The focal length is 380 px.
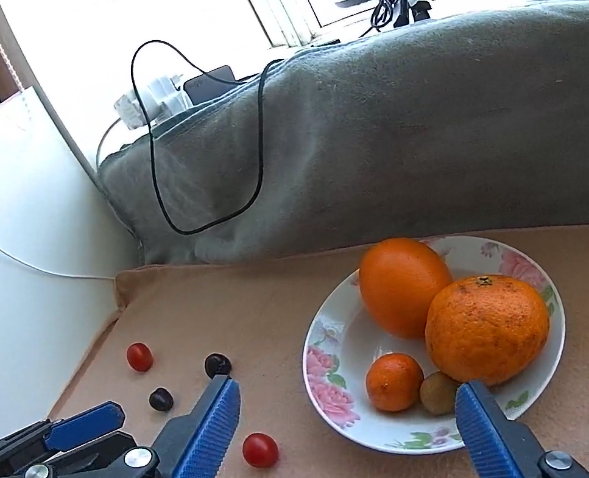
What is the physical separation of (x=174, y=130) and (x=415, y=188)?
231 millimetres

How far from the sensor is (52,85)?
457 millimetres

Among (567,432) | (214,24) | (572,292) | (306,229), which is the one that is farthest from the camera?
(214,24)

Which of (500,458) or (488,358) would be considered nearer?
(500,458)

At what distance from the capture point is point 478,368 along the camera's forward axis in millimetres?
158

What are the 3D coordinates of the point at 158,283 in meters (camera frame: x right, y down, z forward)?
(-0.203, 0.060, 0.527)

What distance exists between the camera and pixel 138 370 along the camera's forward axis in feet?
1.28

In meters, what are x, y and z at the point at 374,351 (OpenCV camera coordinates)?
(0.057, 0.081, 0.259)

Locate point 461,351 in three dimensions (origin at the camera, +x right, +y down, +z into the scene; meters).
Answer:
(0.080, 0.053, 0.163)

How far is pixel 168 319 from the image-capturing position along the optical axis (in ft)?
1.49

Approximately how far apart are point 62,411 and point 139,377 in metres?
0.17

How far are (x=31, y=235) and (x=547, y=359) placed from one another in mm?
590

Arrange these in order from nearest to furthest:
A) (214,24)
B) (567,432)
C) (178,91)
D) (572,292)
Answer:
(567,432) → (572,292) → (178,91) → (214,24)

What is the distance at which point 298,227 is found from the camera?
34.9 centimetres

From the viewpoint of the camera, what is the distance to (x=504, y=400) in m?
0.17

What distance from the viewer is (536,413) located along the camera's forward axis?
6.49 inches

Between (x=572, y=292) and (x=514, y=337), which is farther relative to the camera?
(x=572, y=292)

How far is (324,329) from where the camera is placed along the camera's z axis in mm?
275

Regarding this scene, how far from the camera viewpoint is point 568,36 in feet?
0.53

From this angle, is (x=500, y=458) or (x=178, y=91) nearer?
(x=500, y=458)

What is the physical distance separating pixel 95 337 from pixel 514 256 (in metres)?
0.55

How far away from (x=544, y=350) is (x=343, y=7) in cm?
52.6

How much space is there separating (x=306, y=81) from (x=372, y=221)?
0.13 m
